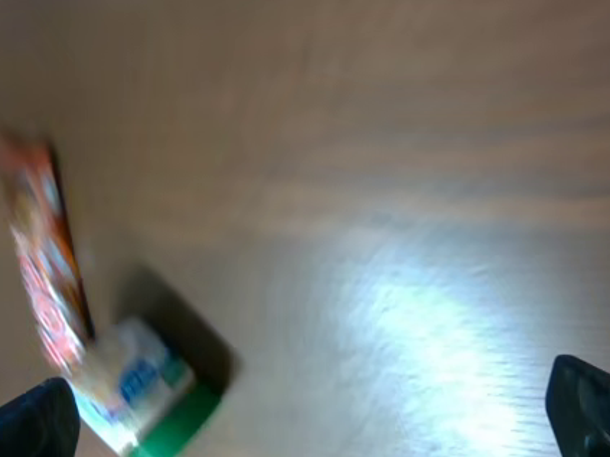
(1) what is distance of the spot at <320, 110> to the camera
Solution: about 23.3 centimeters
(2) How far do you reckon the spot at <328, 394> is from the spot at <320, 110>?
Solution: about 16.8 centimeters
(3) does the spot at <573, 150> sit further than 12 centimeters away from the lens
Solution: yes
